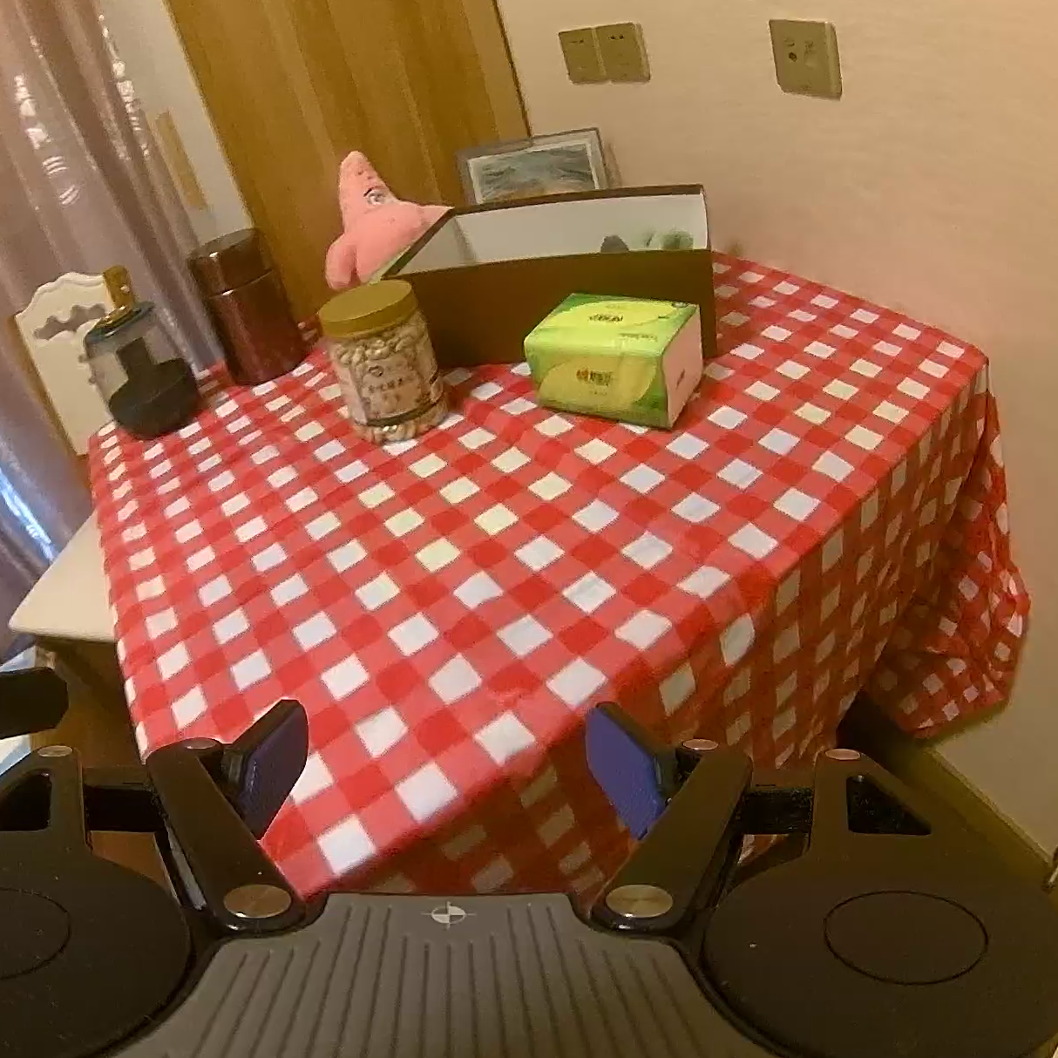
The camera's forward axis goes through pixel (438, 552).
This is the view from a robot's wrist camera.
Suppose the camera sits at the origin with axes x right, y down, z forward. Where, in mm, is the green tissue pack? [139, -164, 504]
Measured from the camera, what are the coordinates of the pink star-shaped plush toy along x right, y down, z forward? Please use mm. [-92, -456, 806]
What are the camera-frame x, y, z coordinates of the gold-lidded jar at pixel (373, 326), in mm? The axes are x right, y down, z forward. [-65, -208, 557]
